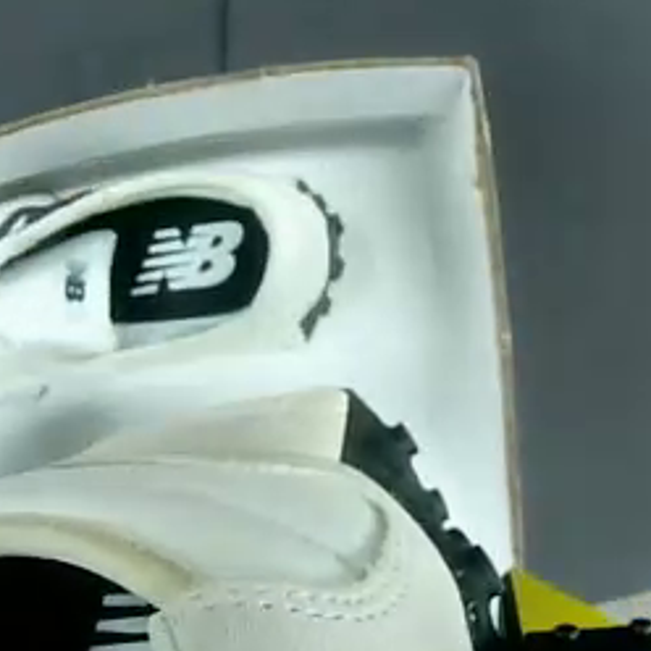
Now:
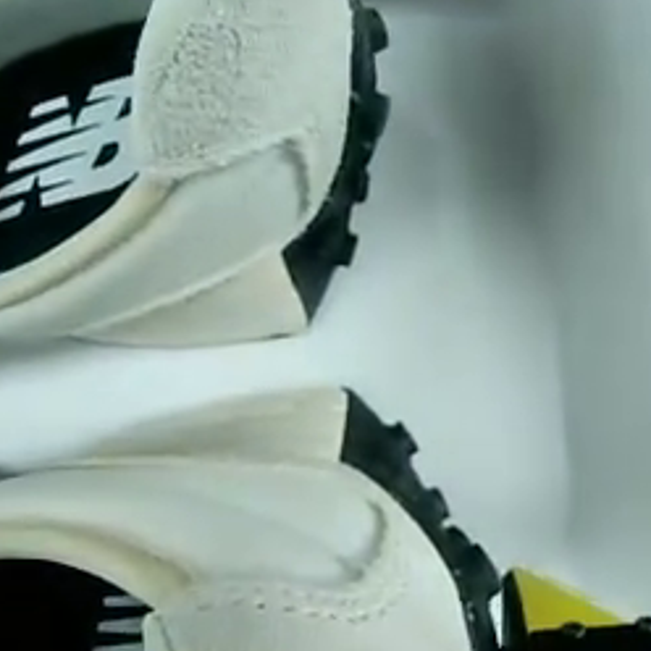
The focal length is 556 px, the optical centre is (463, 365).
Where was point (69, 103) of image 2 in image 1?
[179, 233]
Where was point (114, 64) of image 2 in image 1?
[204, 214]
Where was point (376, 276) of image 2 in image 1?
[343, 317]
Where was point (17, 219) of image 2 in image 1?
[153, 295]
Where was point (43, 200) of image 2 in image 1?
[169, 287]
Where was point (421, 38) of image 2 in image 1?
[371, 172]
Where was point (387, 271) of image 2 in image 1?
[349, 314]
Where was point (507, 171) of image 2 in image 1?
[418, 256]
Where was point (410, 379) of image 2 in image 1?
[360, 372]
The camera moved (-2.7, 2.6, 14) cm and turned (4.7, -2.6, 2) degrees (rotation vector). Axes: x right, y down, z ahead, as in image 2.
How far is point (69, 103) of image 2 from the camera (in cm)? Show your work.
Same point in image 1: (179, 233)
Lens distortion: too large to triangulate
Depth by eye: about 9.9 cm
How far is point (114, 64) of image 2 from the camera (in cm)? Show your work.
Same point in image 1: (204, 214)
Lens distortion: too large to triangulate
Depth by eye: about 10.0 cm
